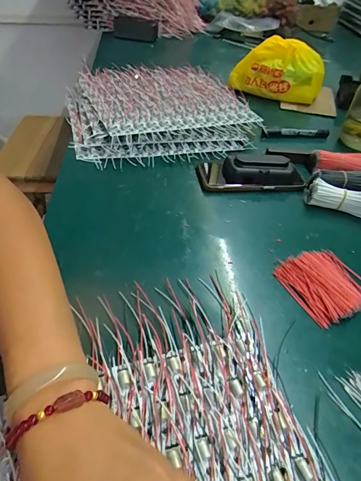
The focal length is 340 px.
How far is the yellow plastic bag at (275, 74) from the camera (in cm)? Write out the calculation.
Edge pixels: (234, 66), (321, 87)
Real span ≈ 20.5 cm
Span in pixels = sqrt((321 - 234)^2 + (87 - 66)^2) = 89 px
Depth = focal length * real span / span in pixels = 340 * 20.5 / 89 = 78.3 cm
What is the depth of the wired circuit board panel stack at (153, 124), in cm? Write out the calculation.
Edge pixels: (72, 136), (263, 120)
Real span ≈ 38.3 cm
Span in pixels = sqrt((263 - 72)^2 + (136 - 120)^2) = 192 px
Depth = focal length * real span / span in pixels = 340 * 38.3 / 192 = 67.8 cm
